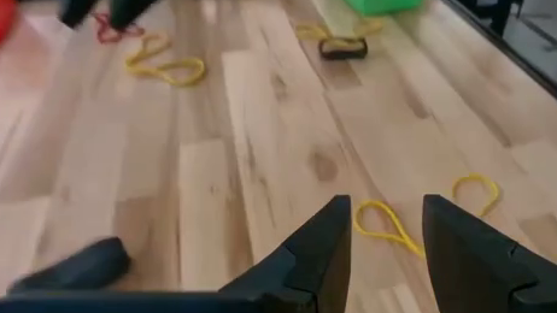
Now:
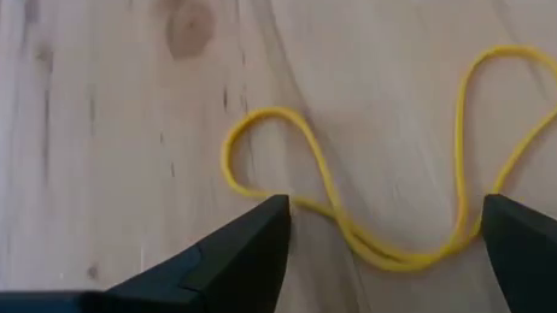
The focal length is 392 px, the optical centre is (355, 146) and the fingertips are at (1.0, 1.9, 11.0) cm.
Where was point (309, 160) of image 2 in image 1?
[389, 220]
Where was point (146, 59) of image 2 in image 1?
[309, 182]
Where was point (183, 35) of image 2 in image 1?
[324, 172]
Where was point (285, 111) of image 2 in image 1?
[377, 202]
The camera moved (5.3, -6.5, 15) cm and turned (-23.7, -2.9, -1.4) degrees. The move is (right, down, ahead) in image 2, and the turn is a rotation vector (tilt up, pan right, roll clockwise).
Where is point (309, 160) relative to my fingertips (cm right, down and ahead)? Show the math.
Same point in image 1: (389, 220)
Lens distortion: small
With the camera's turn undone = (389, 220) rotated by (23.7, 2.9, 1.4) degrees = (410, 56)
Shift in y = 56 − 160 = -104 px
Pixels from centre = 56 − 146 = -90 px
Depth = (focal length × move down − pixels from centre × move ahead) / shift = (392 × (-6.5) − (-90) × 15) / (-104) = (-2548 − (-1350)) / (-104) = -1198 / (-104) = 11.5 cm
Right of the camera = (x − centre x) × depth / focal length = (309 − 355) × 11.5 / 392 = -1.3 cm
Down from the camera = (y − centre y) × depth / focal length = (160 − 146) × 11.5 / 392 = 0.4 cm
Offset = (right, down, depth) − fingertips = (-1.3, 0.4, 11.5) − (1.0, 1.9, 11.0) = (-2.3, -1.5, 0.5) cm
Between the fingers? maybe
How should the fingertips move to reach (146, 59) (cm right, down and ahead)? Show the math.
Same point in image 1: (309, 182)
Lens distortion: small
With the camera's turn undone = (309, 182) rotated by (23.7, 2.9, 1.4) degrees = (329, 14)
Shift in x = 329 − 146 = 183 px
Pixels from centre = 329 − 355 = -26 px
Depth = (focal length × move right − pixels from centre × move ahead) / shift = (392 × 5.3 − (-26) × 15) / 183 = (2077.6 − (-390)) / 183 = 2467.6 / 183 = 13.5 cm
Right of the camera = (x − centre x) × depth / focal length = (146 − 355) × 13.5 / 392 = -7.2 cm
Down from the camera = (y − centre y) × depth / focal length = (59 − 146) × 13.5 / 392 = -3.0 cm
Offset = (right, down, depth) − fingertips = (-7.2, -3.0, 13.5) − (1.0, 1.9, 11.0) = (-8.2, -4.9, 2.5) cm
Between the fingers? no
